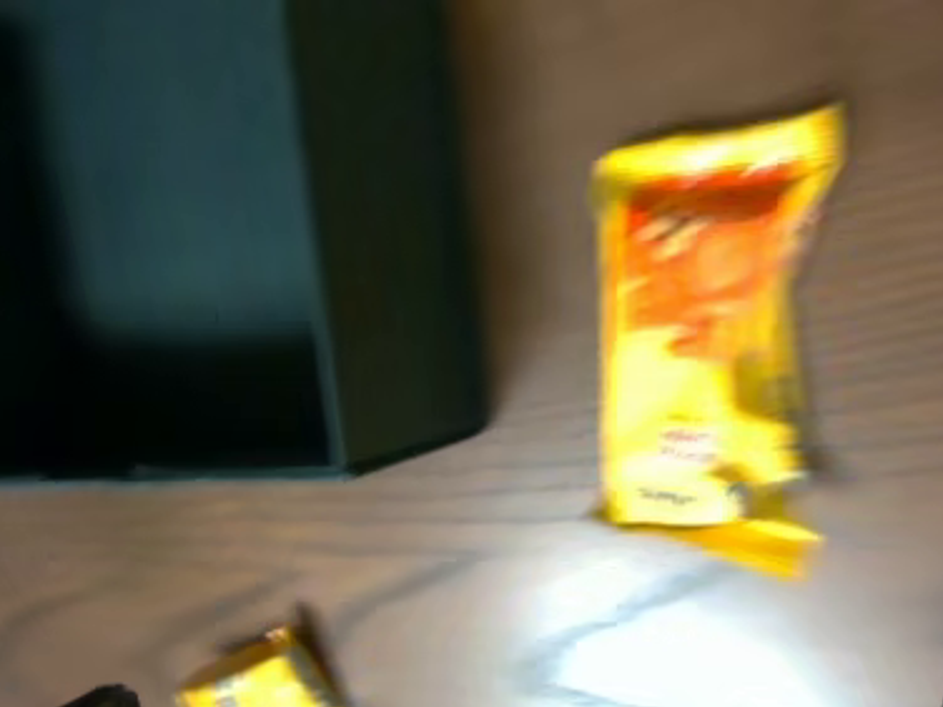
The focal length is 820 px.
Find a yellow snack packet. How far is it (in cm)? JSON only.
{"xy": [705, 199], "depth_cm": 21.5}
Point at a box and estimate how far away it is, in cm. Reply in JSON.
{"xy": [149, 174], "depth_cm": 31.3}
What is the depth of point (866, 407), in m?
0.228
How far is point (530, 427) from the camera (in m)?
0.271
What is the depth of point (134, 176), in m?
0.316
